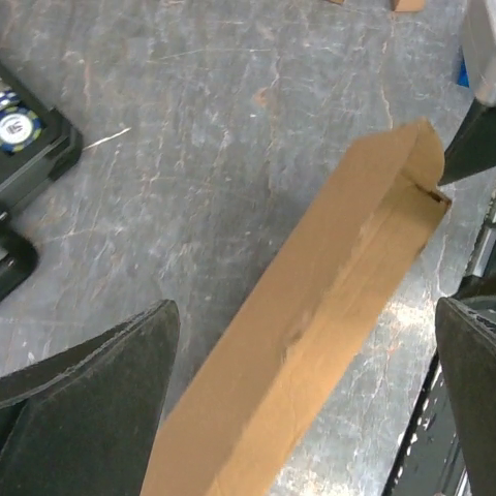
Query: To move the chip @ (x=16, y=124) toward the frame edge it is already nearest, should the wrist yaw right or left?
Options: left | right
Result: right
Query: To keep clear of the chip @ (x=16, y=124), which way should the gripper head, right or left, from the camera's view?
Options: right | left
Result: right
